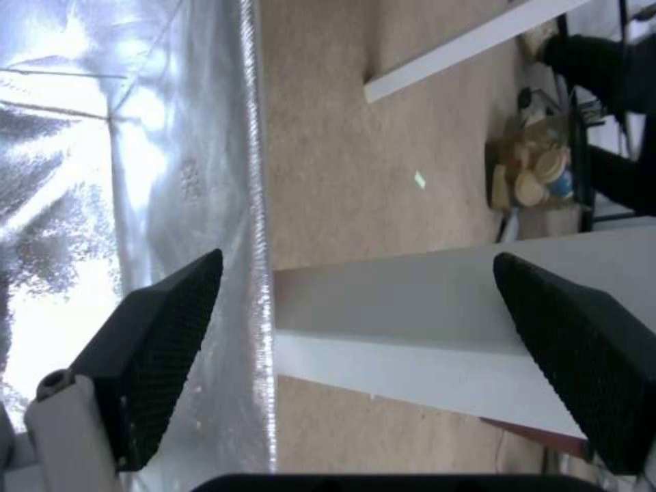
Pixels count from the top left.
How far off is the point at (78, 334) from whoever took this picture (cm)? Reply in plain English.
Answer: The distance from the camera to the point at (78, 334) is 31.9 cm.
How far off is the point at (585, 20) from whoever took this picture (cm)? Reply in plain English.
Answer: The distance from the camera to the point at (585, 20) is 206.2 cm.
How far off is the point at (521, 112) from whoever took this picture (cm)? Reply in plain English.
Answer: The distance from the camera to the point at (521, 112) is 145.3 cm.
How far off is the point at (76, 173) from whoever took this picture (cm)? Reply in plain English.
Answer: The distance from the camera to the point at (76, 173) is 32.5 cm.
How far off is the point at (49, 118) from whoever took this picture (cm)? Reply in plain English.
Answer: The distance from the camera to the point at (49, 118) is 30.9 cm.
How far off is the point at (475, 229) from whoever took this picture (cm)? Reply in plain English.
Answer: The distance from the camera to the point at (475, 229) is 107.8 cm.
